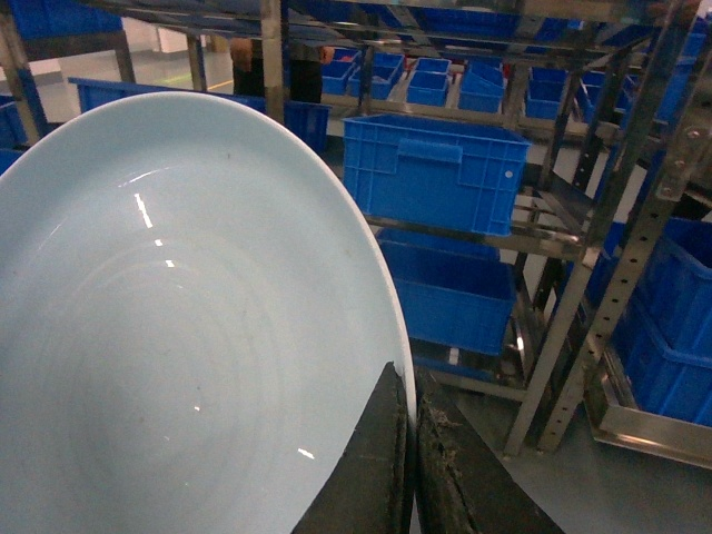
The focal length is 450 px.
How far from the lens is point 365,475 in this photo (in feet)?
0.220

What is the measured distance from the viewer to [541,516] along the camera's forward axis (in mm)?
62

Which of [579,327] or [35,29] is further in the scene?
[35,29]

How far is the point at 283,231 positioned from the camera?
0.123m

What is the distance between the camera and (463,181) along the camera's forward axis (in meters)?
0.782

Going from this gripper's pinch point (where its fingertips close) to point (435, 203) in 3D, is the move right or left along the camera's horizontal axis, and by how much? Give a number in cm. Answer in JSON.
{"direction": "right", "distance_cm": 12.5}

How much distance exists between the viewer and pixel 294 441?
0.115 meters

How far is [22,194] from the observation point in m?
0.143

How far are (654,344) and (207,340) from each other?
1047 mm

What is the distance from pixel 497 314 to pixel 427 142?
0.569 m

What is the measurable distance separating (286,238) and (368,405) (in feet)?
0.187

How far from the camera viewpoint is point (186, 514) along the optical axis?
11.8 centimetres

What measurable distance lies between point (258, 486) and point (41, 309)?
0.312ft

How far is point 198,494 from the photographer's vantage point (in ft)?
0.392

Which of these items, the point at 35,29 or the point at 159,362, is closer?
the point at 159,362

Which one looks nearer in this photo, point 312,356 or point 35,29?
point 312,356

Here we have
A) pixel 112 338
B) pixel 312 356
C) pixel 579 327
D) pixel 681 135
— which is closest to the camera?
pixel 312 356

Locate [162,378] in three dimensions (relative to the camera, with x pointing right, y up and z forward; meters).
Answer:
(-0.059, -0.030, 0.133)

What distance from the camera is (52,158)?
140 mm

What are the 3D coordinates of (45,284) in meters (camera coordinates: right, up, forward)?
(-0.104, -0.002, 0.148)

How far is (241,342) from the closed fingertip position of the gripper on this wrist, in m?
0.049

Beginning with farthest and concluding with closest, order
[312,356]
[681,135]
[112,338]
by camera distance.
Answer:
[681,135] > [112,338] > [312,356]

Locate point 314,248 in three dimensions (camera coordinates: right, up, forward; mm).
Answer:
(-12, 7, 117)

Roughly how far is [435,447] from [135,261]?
4.49 inches

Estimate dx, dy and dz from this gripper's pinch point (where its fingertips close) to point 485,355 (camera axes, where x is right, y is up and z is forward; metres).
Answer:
(0.353, -0.207, 1.198)

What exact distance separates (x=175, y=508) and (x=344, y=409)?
5.6 cm

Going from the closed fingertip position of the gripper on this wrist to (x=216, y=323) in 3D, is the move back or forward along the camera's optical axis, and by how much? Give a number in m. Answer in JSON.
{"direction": "forward", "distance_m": 0.028}
